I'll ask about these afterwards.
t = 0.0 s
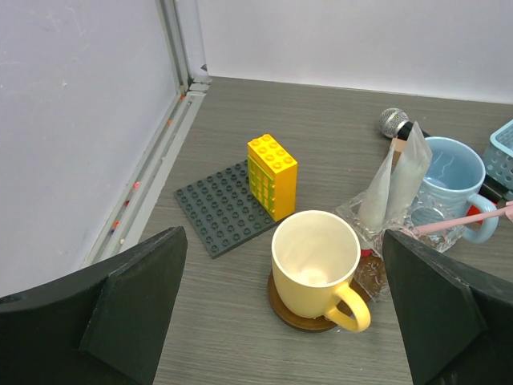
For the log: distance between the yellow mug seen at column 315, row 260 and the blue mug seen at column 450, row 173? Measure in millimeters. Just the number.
225
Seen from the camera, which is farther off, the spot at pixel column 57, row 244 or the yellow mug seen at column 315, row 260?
spot at pixel column 57, row 244
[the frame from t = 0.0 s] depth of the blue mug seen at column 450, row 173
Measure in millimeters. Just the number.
438
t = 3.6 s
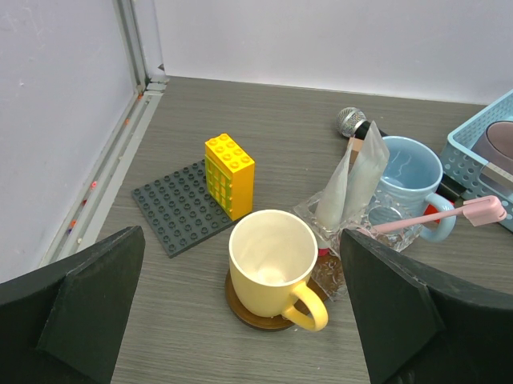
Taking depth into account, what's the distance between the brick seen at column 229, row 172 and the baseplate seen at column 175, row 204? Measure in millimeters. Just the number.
120
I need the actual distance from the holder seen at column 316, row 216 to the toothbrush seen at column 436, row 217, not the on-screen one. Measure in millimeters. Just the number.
113
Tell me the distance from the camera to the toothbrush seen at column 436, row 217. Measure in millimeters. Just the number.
330
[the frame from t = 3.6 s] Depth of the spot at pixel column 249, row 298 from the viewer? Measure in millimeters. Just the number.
330
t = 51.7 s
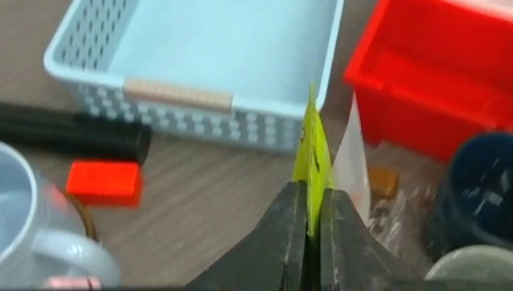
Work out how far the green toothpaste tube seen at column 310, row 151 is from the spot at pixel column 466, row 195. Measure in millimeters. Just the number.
336
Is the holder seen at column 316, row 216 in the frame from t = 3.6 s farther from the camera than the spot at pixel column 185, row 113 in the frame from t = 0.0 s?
No
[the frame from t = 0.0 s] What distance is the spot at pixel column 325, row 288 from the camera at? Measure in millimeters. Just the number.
287
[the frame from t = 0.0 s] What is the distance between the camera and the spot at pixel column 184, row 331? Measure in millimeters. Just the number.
394
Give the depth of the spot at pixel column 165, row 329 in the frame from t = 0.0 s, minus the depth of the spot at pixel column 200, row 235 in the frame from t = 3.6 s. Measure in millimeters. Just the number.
-327
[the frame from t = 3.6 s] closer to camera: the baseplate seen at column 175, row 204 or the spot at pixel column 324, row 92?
baseplate seen at column 175, row 204
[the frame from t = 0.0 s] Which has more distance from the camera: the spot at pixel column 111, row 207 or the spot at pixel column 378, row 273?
spot at pixel column 111, row 207
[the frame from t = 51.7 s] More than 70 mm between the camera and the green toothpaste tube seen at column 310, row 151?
Yes
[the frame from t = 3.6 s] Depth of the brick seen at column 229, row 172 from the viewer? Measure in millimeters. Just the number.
409
